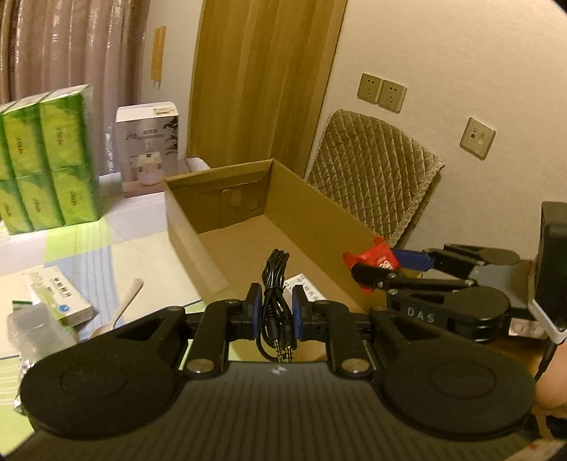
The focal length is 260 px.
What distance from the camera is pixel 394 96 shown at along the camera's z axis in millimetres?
673

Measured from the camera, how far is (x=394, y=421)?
0.130ft

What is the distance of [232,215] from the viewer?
49.5 cm

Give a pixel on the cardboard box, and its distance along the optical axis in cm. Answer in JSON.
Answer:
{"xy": [305, 216], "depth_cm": 45.4}

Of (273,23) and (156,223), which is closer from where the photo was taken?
(156,223)

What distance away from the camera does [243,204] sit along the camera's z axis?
0.497 meters

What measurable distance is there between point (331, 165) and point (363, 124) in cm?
17.8

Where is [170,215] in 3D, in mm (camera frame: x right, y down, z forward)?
(-162, -16, 373)

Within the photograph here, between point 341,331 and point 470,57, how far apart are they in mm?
766

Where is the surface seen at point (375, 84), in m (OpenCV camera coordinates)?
(0.302, -0.446, 0.709)

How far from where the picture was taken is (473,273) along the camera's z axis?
0.585 feet

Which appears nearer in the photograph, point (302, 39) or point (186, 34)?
point (186, 34)

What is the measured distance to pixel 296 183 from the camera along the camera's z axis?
0.447 meters

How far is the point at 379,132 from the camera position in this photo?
70.7 centimetres

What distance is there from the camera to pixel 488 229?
55.7 centimetres

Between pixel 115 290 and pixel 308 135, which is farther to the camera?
pixel 308 135

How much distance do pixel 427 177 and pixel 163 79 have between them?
897 millimetres

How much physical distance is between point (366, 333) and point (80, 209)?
529 mm
